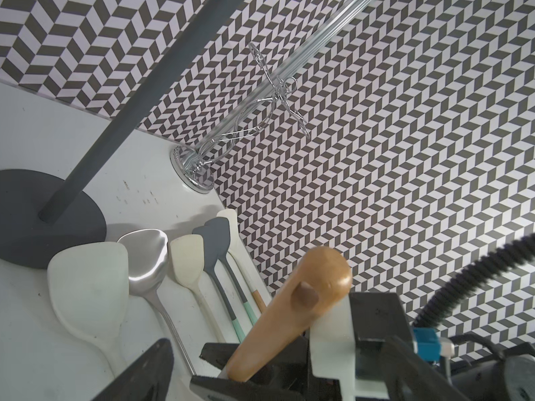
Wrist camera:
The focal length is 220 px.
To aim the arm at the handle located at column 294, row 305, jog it 0.5 inches right and 0.2 inches up.
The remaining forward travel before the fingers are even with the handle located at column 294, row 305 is 0.5 inches.
